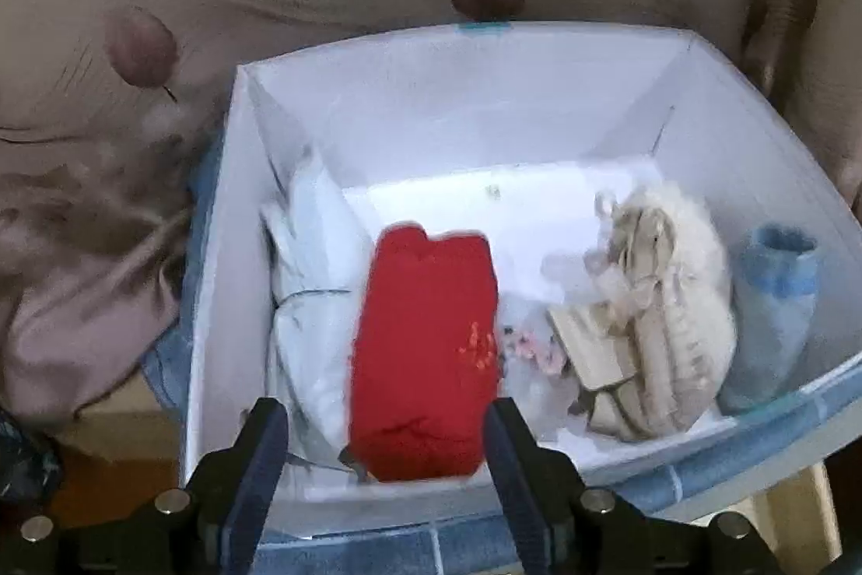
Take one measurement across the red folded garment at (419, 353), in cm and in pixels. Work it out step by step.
Physical span ≈ 6.1 cm
Opposite edges: (351, 350), (500, 357)
Span in the image = √((500 - 351)² + (357 - 350)²) = 149 px
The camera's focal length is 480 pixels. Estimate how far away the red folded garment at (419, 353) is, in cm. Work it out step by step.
Depth = focal length · physical span / span in the image = 480 · 6.1 / 149 = 19.7 cm
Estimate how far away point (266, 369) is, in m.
0.208
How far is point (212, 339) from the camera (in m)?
0.152
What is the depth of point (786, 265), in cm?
16.6
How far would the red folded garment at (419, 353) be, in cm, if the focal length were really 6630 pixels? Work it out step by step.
Depth = focal length · physical span / span in the image = 6630 · 6.1 / 149 = 271.4 cm
